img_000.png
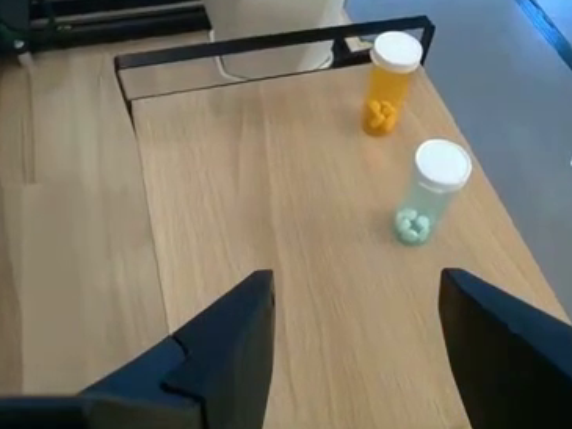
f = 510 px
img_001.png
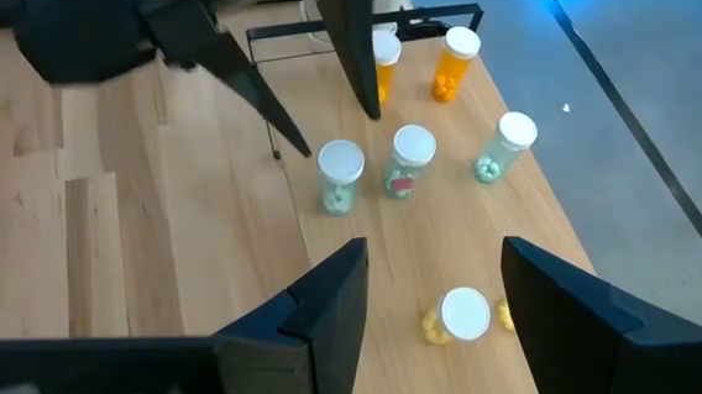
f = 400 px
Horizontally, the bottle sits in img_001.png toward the right.
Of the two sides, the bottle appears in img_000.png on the right.
